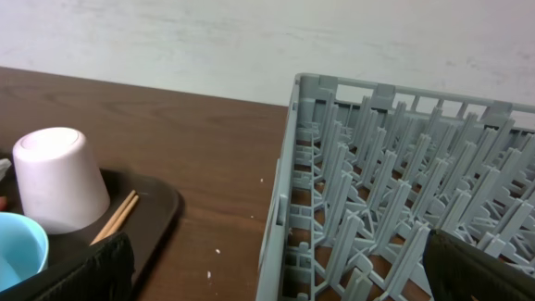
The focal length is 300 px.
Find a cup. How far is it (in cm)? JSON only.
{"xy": [63, 191], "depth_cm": 26.9}
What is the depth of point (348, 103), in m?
0.498
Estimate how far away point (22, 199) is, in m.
0.275
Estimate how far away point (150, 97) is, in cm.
58.1
